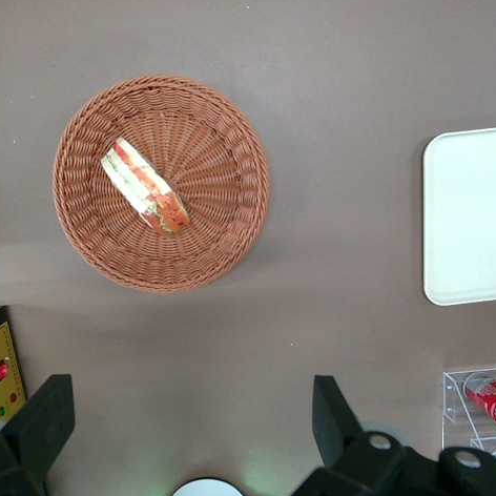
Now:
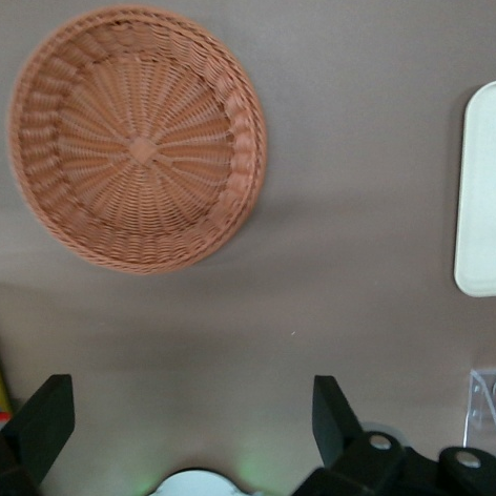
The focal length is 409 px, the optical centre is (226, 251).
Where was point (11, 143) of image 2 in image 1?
[55, 183]
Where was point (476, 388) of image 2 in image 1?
[449, 387]
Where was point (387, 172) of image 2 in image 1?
[365, 205]
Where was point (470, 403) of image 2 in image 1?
[445, 401]
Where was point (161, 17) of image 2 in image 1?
[185, 84]
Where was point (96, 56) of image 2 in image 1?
[127, 112]
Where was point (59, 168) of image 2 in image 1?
[91, 204]
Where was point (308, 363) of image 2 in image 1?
[305, 371]
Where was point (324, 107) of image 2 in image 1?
[313, 153]
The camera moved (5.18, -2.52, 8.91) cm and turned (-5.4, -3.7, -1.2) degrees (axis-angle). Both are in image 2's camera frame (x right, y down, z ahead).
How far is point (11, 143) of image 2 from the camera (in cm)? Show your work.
Match in image 1: (55, 183)
Lens distortion: small
Corrected for the turn = (55, 183) rotated by (5.4, 3.7, 1.2) degrees = (84, 142)
Shift in x = 84 - 11 = 73 px
Pixels from centre = 84 - 226 = -142 px
Depth = (focal length × move right - pixels from centre × move ahead) / shift = (409 × 5.18 - (-142) × 8.91) / 73 = (2118.62 - (-1265.22)) / 73 = 3383.84 / 73 = 46.4 cm
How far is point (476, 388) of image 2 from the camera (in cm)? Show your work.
Match in image 1: (449, 387)
Lens distortion: small
Corrected for the turn = (449, 387) rotated by (5.4, 3.7, 1.2) degrees = (475, 355)
Shift in y = 355 - 388 = -33 px
Pixels from centre = 355 - 251 = 104 px
Depth = (focal length × move down - pixels from centre × move ahead) / shift = (409 × (-2.52) - 104 × 8.91) / (-33) = (-1030.68 - 926.64) / (-33) = -1957.32 / (-33) = 59.3 cm
